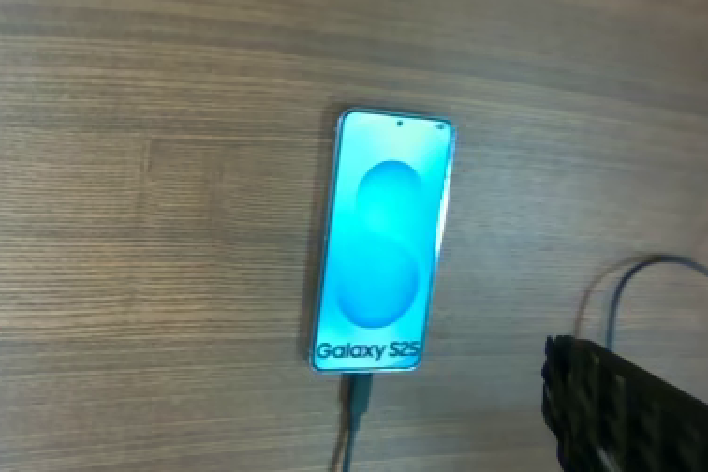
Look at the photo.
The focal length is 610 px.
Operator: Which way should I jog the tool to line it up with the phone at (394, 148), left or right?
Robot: right
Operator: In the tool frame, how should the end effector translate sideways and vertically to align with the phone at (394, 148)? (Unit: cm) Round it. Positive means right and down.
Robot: [7, 7]
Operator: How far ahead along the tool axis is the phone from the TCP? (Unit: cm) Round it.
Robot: 23
